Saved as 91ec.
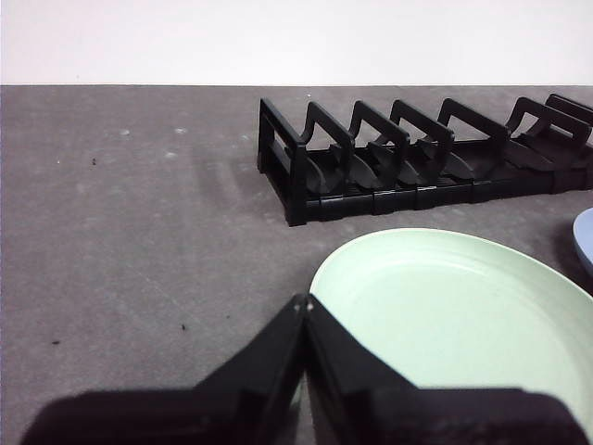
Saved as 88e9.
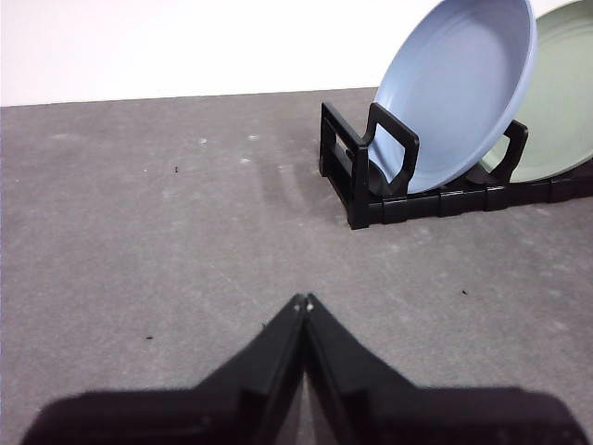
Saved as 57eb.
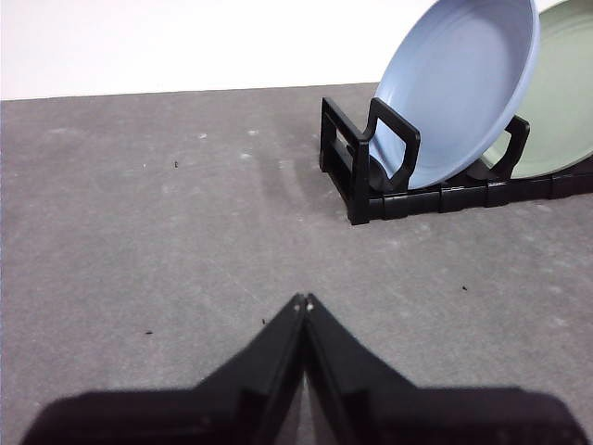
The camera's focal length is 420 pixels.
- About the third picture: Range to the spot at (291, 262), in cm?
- ~32.7 cm.
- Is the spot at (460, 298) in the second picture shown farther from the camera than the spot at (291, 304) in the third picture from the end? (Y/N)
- Y.
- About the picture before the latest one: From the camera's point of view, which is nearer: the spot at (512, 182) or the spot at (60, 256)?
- The spot at (60, 256).
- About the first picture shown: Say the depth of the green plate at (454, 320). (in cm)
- ~29.4 cm.
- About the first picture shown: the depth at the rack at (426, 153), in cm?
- ~44.6 cm.
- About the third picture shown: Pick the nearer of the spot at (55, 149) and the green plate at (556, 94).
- The green plate at (556, 94).
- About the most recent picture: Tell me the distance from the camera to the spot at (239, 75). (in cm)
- ~70.5 cm.
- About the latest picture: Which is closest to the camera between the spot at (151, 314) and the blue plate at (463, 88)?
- The spot at (151, 314).
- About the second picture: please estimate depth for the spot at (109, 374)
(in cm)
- ~24.6 cm.
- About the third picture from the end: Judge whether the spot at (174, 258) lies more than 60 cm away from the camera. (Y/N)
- N.
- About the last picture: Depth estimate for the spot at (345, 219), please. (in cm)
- ~37.9 cm.
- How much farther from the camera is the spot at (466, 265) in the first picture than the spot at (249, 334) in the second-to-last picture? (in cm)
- 6.5 cm.
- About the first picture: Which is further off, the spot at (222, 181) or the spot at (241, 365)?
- The spot at (222, 181).
